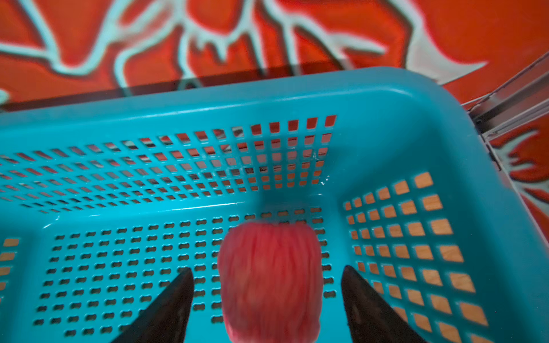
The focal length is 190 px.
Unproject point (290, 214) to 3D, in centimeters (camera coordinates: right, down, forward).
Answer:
(1.4, 3.6, 17.8)

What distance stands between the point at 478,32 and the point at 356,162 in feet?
0.38

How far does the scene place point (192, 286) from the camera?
95 mm

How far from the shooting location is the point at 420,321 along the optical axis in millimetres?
110

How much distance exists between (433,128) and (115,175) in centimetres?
19.9

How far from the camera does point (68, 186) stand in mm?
141

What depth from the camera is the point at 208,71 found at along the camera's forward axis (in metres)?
0.12

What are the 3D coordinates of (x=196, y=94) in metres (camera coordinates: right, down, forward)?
(-0.040, -0.036, 0.095)

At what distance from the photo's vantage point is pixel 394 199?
4.64 inches

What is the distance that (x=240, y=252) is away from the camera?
106 mm

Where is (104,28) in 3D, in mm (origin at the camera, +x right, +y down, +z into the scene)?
(-91, -71, 98)

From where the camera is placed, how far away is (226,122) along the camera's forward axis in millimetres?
102

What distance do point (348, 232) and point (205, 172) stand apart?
0.12 m

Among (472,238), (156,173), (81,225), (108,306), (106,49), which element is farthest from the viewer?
(81,225)

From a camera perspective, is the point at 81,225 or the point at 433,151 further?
the point at 81,225

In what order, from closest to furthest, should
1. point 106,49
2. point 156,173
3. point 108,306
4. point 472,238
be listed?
point 472,238, point 106,49, point 156,173, point 108,306

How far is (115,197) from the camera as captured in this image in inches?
6.45

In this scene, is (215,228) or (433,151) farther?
(215,228)

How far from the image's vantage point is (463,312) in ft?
0.29

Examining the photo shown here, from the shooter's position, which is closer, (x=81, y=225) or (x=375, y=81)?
(x=375, y=81)

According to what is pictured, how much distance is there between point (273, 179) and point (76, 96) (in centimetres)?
14.7

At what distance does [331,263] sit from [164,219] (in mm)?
159

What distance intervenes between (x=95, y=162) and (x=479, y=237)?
208mm
